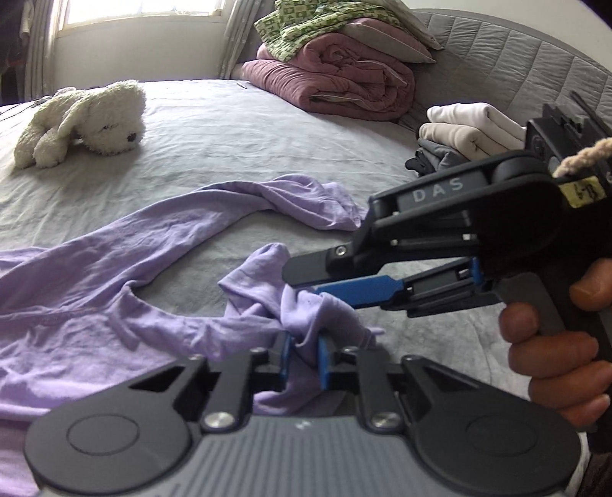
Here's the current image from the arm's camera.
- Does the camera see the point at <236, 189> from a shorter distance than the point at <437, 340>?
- No.
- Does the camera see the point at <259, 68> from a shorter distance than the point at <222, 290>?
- No.
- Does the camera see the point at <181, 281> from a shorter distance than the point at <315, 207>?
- Yes.
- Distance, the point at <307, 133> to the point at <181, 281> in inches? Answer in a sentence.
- The distance separating the point at <307, 133> and the point at <181, 281> is roughly 19.8 in.
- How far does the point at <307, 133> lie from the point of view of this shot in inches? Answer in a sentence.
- The distance between the camera and the point at <307, 133> comes out to 23.1 in.
